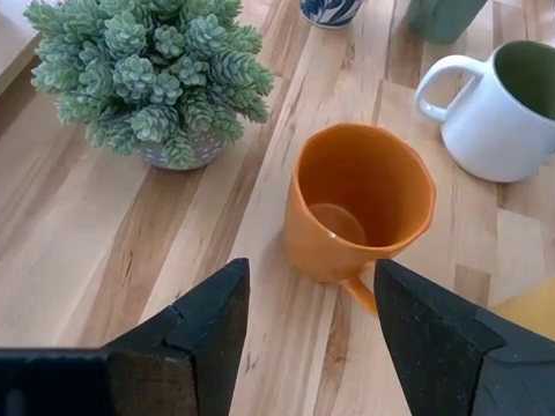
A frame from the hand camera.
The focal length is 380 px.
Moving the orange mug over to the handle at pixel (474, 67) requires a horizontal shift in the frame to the right.
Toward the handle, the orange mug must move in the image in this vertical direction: up.
